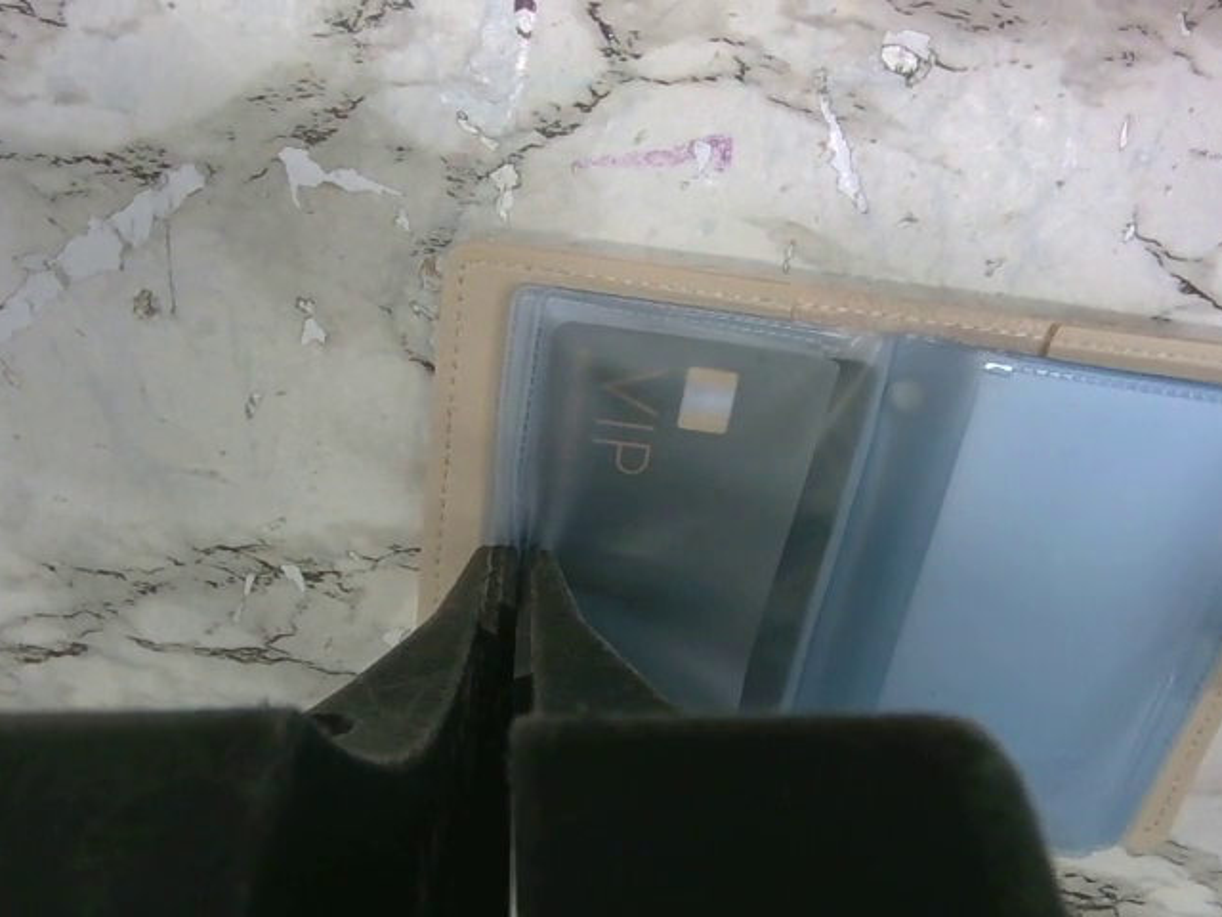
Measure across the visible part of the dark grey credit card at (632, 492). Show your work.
Real span ≈ 4.9 cm
Edges: (539, 463), (785, 541)
Span in the image = sqrt((785 - 539)^2 + (541 - 463)^2) = 258 px
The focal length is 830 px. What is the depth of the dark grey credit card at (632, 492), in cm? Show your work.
Depth = focal length * real span / span in the image = 830 * 4.9 / 258 = 15.8 cm
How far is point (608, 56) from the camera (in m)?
0.133
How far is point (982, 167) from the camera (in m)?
0.135
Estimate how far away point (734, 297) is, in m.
0.144
